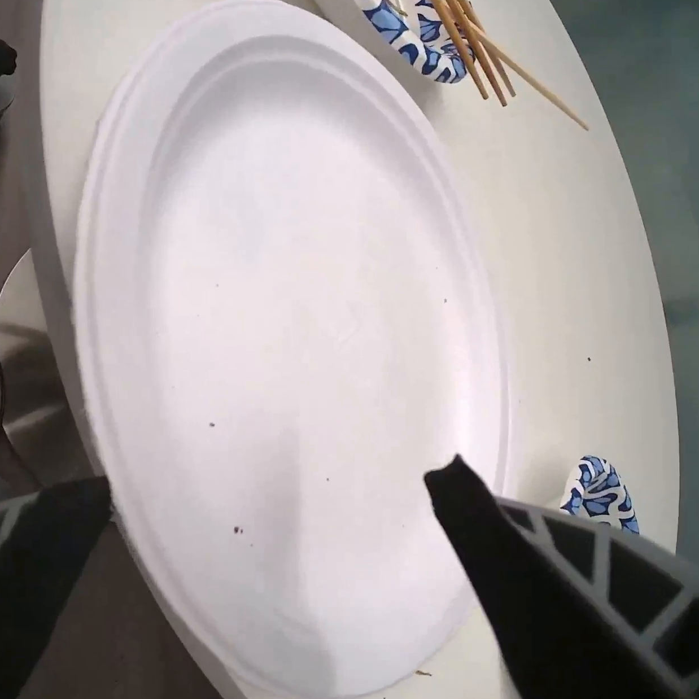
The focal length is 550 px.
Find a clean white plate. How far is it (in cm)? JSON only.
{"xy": [289, 344], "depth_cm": 21.0}
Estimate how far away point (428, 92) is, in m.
0.36
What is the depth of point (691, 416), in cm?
79.4
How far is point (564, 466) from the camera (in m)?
0.40
